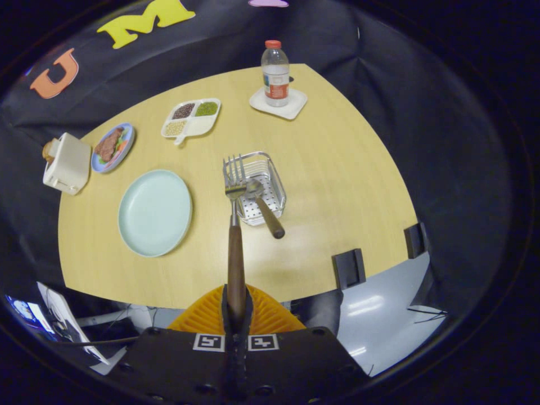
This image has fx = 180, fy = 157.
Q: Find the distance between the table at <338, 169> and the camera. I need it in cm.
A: 35 centimetres.
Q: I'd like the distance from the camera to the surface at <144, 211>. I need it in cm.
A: 33 centimetres.
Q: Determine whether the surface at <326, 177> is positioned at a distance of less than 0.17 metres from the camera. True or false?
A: False.
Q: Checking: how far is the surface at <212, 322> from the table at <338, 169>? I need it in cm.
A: 36 centimetres.
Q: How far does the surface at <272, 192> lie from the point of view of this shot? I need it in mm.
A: 328 millimetres.
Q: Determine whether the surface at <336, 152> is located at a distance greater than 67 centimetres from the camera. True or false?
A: False.
